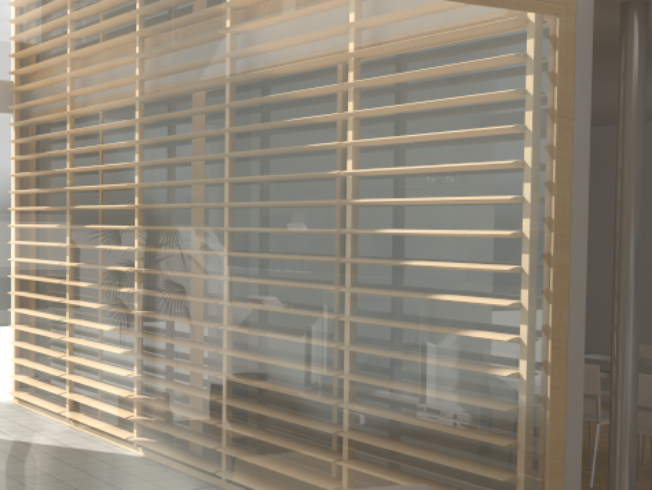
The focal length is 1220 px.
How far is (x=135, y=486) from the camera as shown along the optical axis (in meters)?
4.27

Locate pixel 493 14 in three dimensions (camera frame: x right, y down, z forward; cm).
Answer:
(69, -95, 511)

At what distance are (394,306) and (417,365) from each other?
10.7 inches

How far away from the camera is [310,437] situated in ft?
15.3

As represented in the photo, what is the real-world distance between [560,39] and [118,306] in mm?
2314

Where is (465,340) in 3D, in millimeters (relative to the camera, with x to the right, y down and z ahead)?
(577, 397, 5073)

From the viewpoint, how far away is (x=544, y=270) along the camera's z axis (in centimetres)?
530

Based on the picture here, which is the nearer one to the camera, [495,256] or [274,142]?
[274,142]

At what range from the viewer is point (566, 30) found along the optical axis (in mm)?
5333

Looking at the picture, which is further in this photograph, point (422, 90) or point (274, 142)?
point (422, 90)

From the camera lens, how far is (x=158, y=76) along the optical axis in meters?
4.29

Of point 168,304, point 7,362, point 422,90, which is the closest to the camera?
point 7,362

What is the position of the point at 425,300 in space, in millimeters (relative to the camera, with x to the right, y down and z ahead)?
(402, 227, 4956)

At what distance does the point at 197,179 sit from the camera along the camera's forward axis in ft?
14.4

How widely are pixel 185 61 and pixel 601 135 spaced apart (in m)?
8.37

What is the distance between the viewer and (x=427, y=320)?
496cm

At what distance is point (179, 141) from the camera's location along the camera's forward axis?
4344mm

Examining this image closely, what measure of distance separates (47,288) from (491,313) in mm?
1954

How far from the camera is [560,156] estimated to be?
210 inches

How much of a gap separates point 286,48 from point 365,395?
138 cm

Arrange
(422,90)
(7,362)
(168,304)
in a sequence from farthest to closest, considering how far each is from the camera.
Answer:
1. (422,90)
2. (168,304)
3. (7,362)

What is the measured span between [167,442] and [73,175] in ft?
3.32

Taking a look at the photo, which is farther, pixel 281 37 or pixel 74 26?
pixel 281 37
